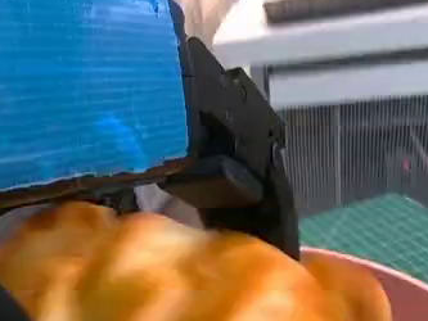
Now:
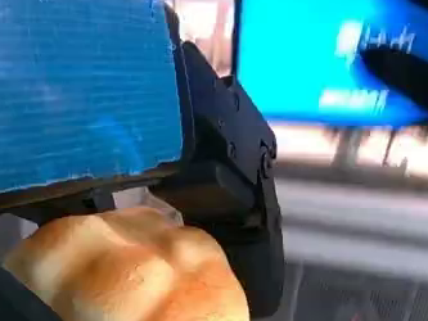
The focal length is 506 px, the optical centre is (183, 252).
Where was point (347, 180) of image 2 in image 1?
[373, 1]
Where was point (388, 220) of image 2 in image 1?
[426, 31]
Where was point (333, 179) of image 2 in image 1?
[356, 4]
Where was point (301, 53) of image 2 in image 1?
out of view
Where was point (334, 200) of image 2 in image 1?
[360, 26]
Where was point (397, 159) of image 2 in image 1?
out of view
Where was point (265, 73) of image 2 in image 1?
out of view
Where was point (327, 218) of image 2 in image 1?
[355, 49]
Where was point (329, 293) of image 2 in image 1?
[374, 137]
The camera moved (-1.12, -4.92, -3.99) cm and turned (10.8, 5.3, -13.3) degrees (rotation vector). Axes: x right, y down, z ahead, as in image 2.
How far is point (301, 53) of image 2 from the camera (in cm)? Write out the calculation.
Same point in image 1: out of view, so can't triangulate
Depth by eye: about 103.3 cm
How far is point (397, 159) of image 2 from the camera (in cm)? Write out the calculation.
Same point in image 1: out of view, so can't triangulate
Depth by eye: about 118.9 cm
